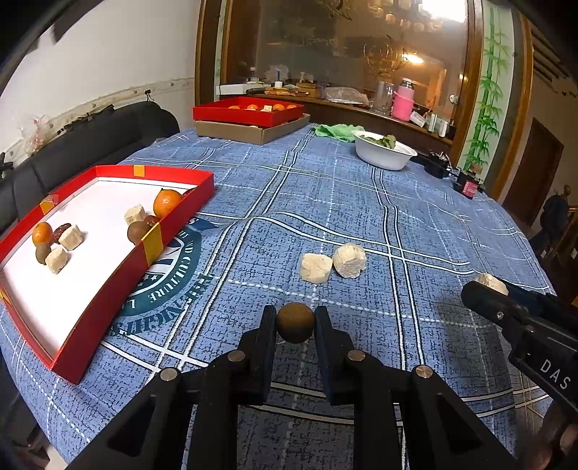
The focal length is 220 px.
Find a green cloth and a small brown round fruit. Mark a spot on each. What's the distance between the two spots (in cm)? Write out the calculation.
Green cloth: pixel (336, 130), depth ≈ 53.5 cm
Small brown round fruit: pixel (295, 322), depth ≈ 10.7 cm
Gap in the image plane ≈ 40.0 cm
Depth gap = 53.5 - 10.7 = 42.8 cm
Distance = √(gap in the image plane² + depth gap²) = √(40.0² + 42.8²) = 58.6 cm
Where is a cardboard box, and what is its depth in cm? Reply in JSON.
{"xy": [253, 132], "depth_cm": 41.9}
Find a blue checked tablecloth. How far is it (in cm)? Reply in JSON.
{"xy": [361, 203], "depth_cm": 27.6}
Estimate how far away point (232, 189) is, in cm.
27.6
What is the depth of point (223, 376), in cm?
6.6
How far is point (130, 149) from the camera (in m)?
0.869
